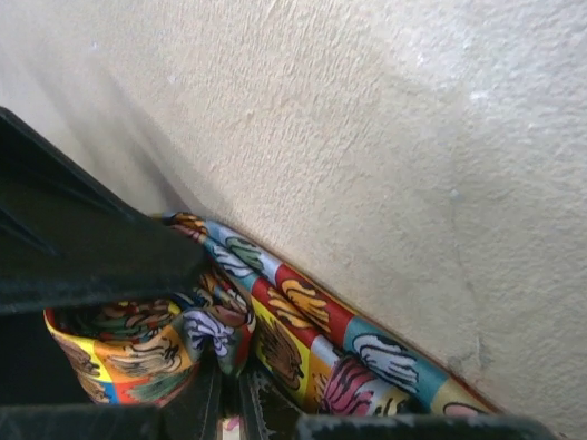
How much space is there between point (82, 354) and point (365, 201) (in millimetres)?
84

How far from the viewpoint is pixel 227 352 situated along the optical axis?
12.6 centimetres

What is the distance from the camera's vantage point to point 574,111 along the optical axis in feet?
0.208

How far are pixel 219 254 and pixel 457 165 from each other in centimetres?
7.5

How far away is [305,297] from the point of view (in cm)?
11.3

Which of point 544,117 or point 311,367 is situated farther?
point 311,367

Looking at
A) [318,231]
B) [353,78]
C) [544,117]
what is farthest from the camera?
[318,231]

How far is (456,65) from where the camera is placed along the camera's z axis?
7.2cm

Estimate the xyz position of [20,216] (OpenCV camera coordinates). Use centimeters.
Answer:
(-7.3, -0.1, 12.2)

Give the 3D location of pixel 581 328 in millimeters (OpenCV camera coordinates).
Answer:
(40, 15, 72)

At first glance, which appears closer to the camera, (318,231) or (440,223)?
(440,223)

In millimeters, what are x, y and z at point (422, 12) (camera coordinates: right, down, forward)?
(19, -30, 73)

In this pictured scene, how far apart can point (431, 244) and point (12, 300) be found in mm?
98

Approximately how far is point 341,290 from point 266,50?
0.054m

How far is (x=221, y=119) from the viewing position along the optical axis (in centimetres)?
12.1

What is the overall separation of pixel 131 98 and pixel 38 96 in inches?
4.53

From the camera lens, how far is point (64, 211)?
0.131m

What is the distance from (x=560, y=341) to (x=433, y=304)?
0.021 metres

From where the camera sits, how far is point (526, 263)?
75 mm

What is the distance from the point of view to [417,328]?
96 millimetres

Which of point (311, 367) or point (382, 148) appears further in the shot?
point (311, 367)

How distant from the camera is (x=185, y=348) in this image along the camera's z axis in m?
0.128

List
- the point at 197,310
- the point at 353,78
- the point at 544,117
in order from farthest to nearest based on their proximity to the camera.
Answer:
1. the point at 197,310
2. the point at 353,78
3. the point at 544,117
